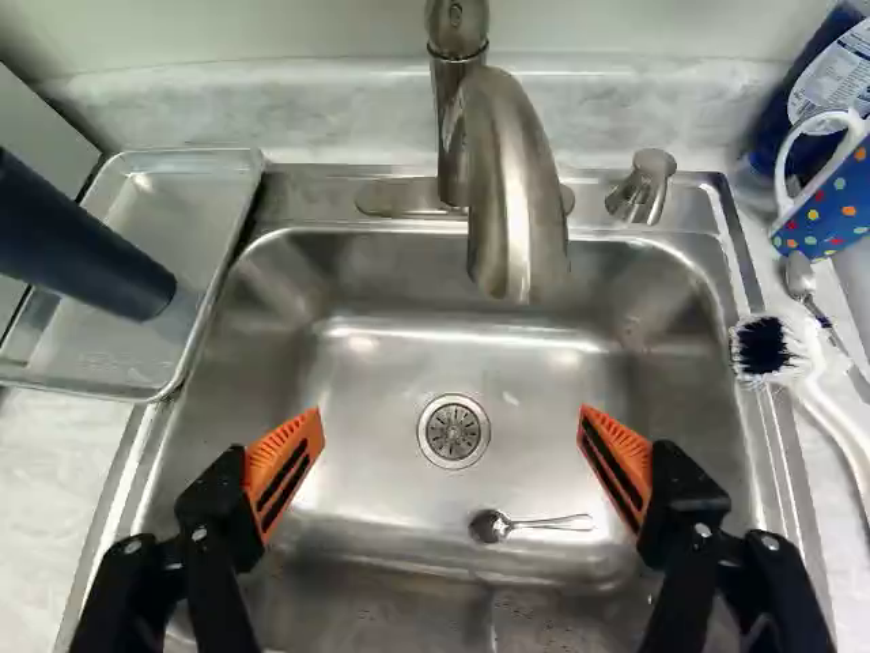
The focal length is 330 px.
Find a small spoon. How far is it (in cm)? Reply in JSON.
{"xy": [552, 523], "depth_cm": 44.8}
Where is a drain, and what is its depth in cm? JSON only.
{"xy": [454, 433], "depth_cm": 51.3}
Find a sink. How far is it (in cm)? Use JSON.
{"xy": [388, 396], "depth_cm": 52.8}
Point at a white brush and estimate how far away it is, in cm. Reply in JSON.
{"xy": [814, 374], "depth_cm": 25.9}
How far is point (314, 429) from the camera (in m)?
0.179
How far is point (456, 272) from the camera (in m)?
0.442
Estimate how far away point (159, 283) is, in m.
0.347
